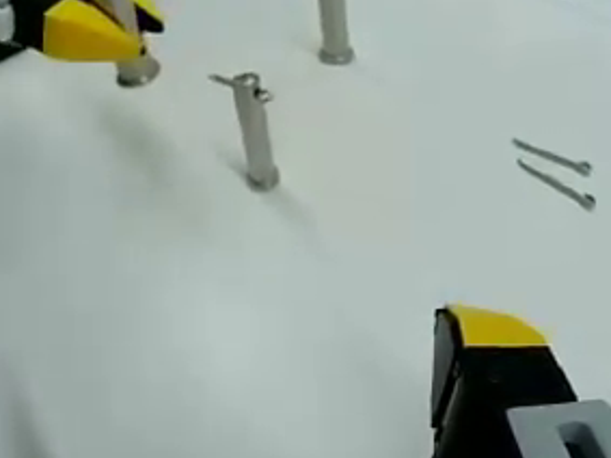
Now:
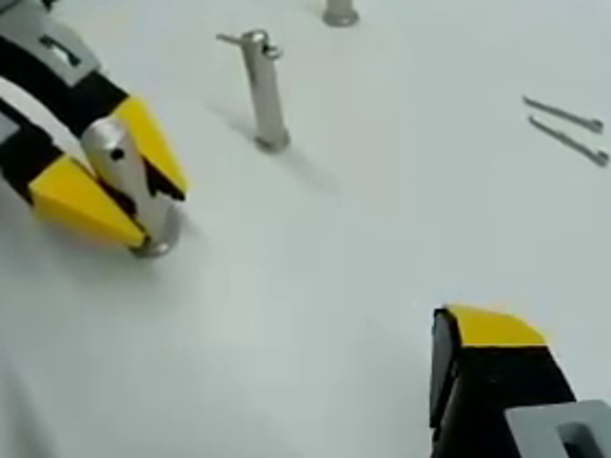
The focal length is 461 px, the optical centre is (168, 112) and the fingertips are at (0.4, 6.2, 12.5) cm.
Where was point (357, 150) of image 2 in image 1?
[345, 190]
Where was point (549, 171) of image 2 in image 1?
[535, 213]
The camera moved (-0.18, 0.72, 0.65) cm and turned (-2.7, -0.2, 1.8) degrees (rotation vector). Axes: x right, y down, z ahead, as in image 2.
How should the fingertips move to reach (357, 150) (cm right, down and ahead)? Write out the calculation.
Same point in image 1: (345, 190)
Lens distortion: too large to triangulate
Depth by eye ≈ 21.4 cm
Right of the camera ≈ 9.3 cm
Down from the camera ≈ 1.8 cm
From the fingertips = (right, down, depth) - fingertips = (9.3, 1.8, 21.4) - (0.4, 6.2, 12.5) = (8.9, -4.4, 8.9) cm
Would the fingertips close on that exact spot? no
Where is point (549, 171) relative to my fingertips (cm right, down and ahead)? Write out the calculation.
Same point in image 1: (535, 213)
Lens distortion: too large to triangulate
Depth by eye ≈ 16.0 cm
Right of the camera ≈ 17.9 cm
Down from the camera ≈ 2.8 cm
From the fingertips = (right, down, depth) - fingertips = (17.9, 2.8, 16.0) - (0.4, 6.2, 12.5) = (17.5, -3.4, 3.5) cm
Would the fingertips close on that exact spot? no
